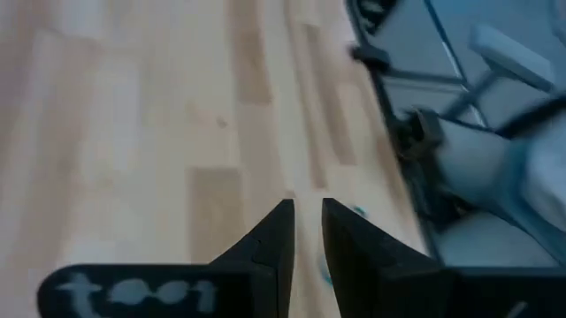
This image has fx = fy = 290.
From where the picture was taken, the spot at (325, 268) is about 25.9 centimetres away.
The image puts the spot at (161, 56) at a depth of 30.0 centimetres.
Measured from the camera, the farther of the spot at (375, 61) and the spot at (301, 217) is the spot at (375, 61).
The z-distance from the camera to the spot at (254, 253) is 6.5 centimetres.
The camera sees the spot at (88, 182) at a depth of 23.0 centimetres.
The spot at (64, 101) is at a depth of 25.1 centimetres.
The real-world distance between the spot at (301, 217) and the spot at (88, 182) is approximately 18.3 centimetres.
